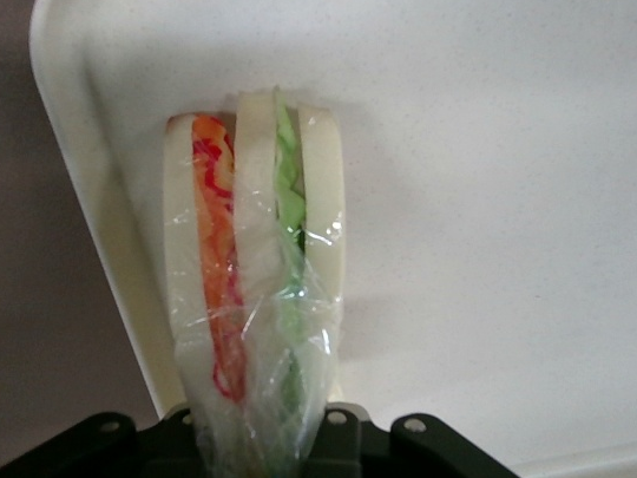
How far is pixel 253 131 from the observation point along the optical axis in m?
0.127

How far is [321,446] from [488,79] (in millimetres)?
128

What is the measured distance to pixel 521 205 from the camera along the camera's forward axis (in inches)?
7.01

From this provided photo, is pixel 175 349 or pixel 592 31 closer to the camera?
pixel 175 349

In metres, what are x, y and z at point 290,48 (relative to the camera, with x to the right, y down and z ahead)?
(-0.009, -0.060, 0.143)

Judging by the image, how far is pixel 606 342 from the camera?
0.214 m

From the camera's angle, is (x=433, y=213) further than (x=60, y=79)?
Yes

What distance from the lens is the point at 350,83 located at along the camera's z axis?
0.492 ft

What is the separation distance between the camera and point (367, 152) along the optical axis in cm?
16.1

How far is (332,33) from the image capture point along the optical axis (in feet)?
0.468

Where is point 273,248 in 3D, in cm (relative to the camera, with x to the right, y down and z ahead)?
(-1.1, 0.2, 11.3)

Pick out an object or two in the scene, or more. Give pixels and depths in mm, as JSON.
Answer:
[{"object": "sandwich", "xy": [250, 288], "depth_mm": 109}]

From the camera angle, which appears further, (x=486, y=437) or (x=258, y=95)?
(x=486, y=437)

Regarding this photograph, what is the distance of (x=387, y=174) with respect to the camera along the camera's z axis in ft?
0.543

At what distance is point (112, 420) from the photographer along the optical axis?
4.55 inches

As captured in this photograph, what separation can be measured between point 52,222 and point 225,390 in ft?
0.328

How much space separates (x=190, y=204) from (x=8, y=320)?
4.34 inches

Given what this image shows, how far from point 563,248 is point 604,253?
0.020m
